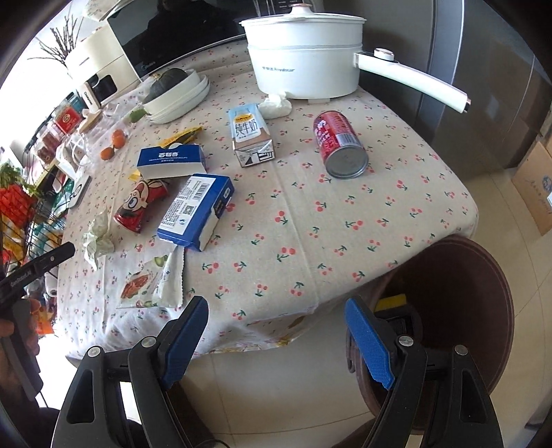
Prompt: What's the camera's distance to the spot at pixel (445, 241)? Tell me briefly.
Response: Close to 20.4 centimeters.

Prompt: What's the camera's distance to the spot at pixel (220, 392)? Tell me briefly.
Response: Close to 42.9 centimeters.

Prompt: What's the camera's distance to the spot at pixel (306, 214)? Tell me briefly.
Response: Close to 22.0 centimeters.

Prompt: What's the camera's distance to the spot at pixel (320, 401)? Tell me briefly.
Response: Close to 39.0 centimeters.

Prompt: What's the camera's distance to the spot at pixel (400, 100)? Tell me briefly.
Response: Close to 37.8 centimeters.

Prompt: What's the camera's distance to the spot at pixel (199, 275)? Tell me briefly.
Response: Close to 20.5 centimeters.

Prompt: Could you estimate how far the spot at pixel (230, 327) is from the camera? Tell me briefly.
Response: Somewhere near 19.0 centimeters.

